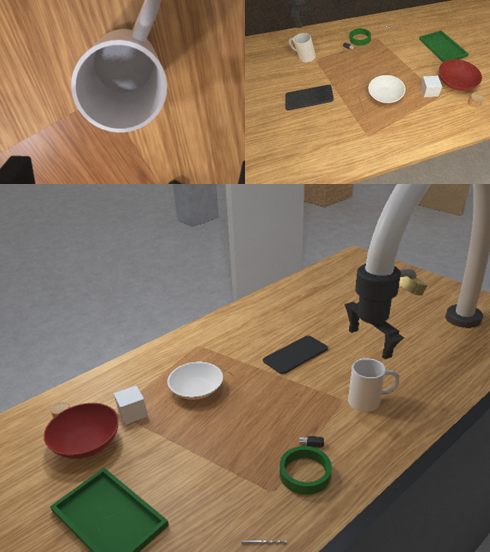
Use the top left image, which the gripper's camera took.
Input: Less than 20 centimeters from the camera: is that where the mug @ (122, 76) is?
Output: No.
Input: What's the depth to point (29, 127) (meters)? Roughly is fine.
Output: 0.29 meters.
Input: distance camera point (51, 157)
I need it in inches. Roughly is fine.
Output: 12 inches.
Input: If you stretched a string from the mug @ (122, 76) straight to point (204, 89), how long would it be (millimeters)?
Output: 88 millimeters.
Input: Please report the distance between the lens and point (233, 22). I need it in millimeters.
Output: 246 millimeters.
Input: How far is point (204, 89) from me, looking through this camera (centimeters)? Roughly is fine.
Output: 27 centimeters.
